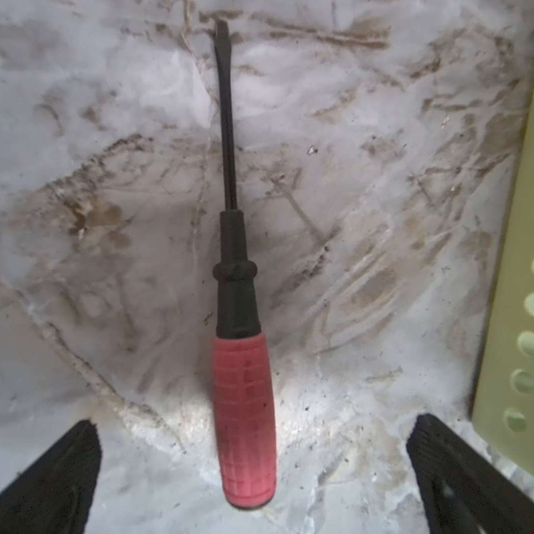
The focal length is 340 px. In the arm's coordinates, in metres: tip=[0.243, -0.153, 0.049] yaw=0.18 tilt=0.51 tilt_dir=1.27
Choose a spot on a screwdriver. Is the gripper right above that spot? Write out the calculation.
Screwdriver: at (236, 263)
Spot straight below the gripper: (242, 398)
Error right in the image ~ -0.001 m
Error up in the image ~ 0.042 m
Image right, in the arm's axes = (cos(yaw), sin(yaw)) = (cos(0.18), sin(0.18)) = (0.984, 0.179)
Image up, in the arm's axes = (-sin(yaw), cos(yaw)) = (-0.179, 0.984)
Move = error right * image right + error up * image up = -0.001 * (0.984, 0.179) + 0.042 * (-0.179, 0.984) = (-0.009, 0.041) m
New position = tip + move = (0.243, -0.153) + (-0.009, 0.041) = (0.234, -0.112) m
Distance to move = sqrt((-0.009)**2 + 0.041**2) = 0.042 m
Lined up (within 0.02 m)? 0.042 >= 0.02, so no
